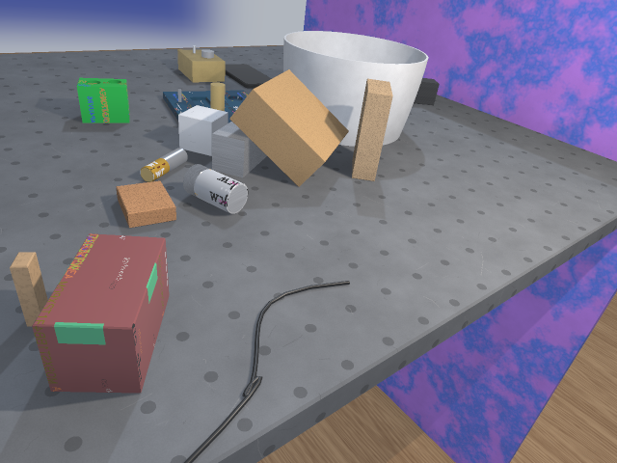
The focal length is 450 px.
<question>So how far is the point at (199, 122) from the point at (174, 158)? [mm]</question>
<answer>64</answer>
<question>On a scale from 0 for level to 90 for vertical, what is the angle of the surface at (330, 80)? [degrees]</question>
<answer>85</answer>
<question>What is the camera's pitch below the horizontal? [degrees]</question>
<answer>32</answer>
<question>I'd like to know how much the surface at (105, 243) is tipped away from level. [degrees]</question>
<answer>0</answer>
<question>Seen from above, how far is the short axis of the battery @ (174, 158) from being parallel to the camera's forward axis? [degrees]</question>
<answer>69</answer>
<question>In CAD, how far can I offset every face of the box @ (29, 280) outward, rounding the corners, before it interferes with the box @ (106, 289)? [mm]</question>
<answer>25</answer>
